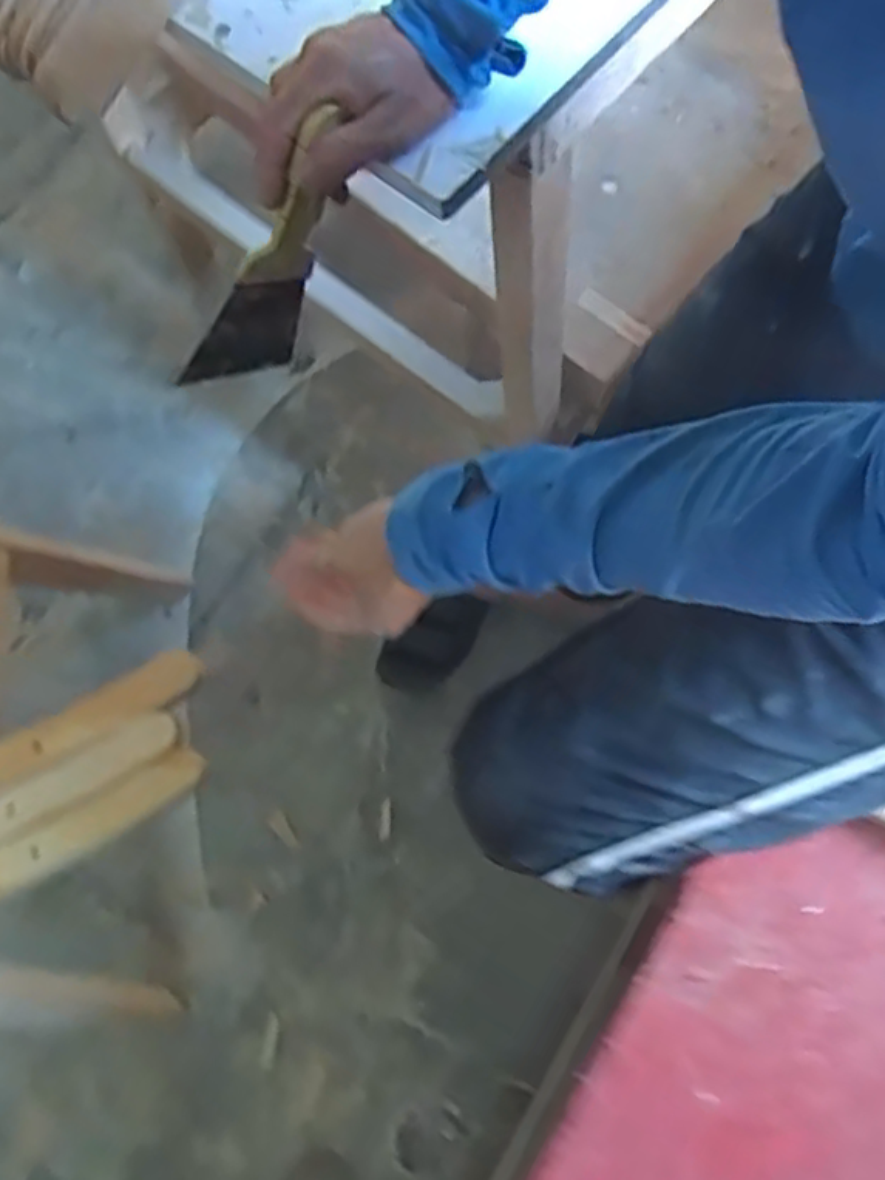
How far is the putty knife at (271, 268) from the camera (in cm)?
56.6
